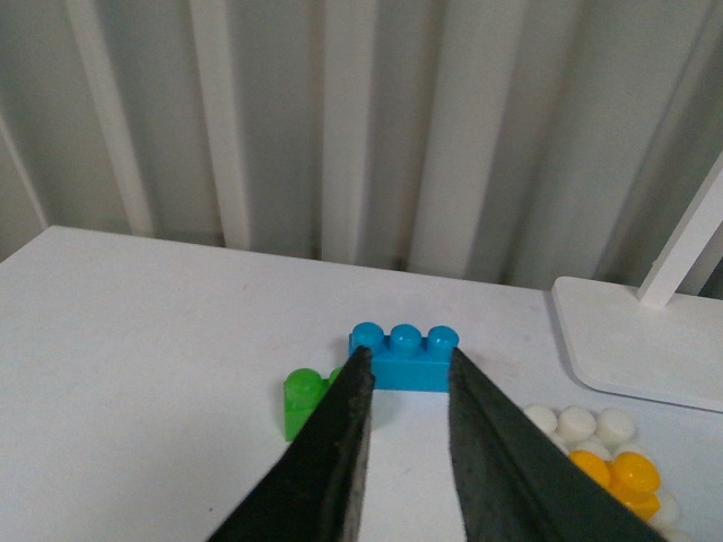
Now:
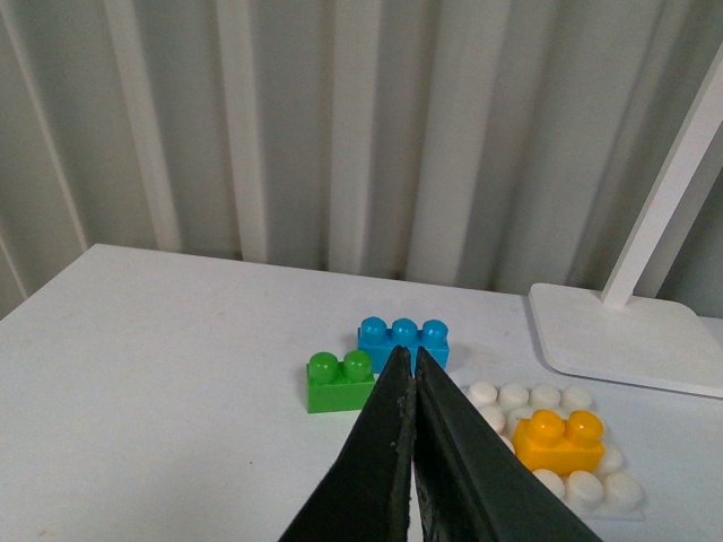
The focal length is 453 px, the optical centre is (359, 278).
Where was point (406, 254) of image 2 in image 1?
[409, 241]
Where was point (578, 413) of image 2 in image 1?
[627, 457]
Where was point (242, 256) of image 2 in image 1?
[223, 240]
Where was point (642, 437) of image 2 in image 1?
[697, 475]
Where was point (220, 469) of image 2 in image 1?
[171, 517]
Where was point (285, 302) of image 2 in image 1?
[266, 297]
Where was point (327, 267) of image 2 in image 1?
[319, 252]
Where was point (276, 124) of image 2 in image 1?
[256, 86]
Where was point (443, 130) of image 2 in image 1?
[456, 93]
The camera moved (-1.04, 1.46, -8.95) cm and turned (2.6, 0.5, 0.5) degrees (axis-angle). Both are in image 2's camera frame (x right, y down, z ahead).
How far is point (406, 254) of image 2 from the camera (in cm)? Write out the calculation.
Same point in image 1: (409, 241)
Lens distortion: small
Without the rotation = (409, 241) rotated by (-2.6, -0.5, -0.5) degrees = (405, 261)
Parallax in y = 261 − 254 = 7 px, too small to triangulate
Estimated depth ≈ 70.9 cm
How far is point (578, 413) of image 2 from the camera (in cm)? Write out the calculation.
Same point in image 1: (627, 457)
Lens distortion: small
Without the rotation = (627, 457) rotated by (-2.6, -0.5, -0.5) degrees = (628, 478)
Parallax in y = 478 − 413 = 65 px
Pixels from centre = 478 − 278 = 200 px
Depth = (focal length × move down − pixels from centre × move ahead) / parallax = (453 × 1.46 − 200 × (-8.95)) / 65 = (661.38 − (-1790)) / 65 = 2451.38 / 65 = 37.7 cm
